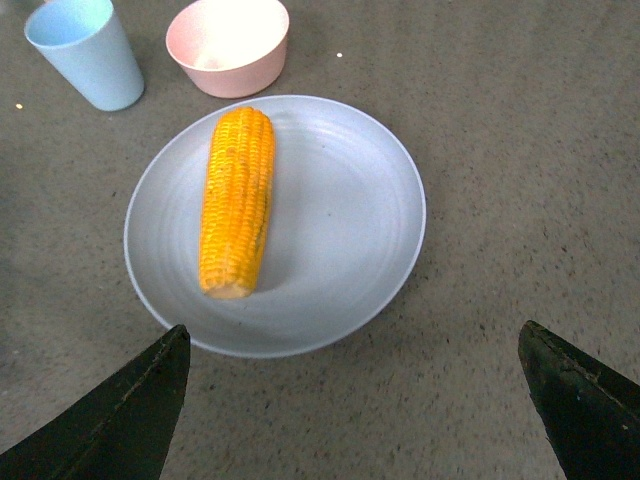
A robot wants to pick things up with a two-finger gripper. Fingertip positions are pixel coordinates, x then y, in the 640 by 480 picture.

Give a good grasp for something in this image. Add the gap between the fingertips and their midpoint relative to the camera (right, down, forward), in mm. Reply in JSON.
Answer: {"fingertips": [[199, 207], [287, 204]], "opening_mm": 69, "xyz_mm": [-59, -30, 308]}

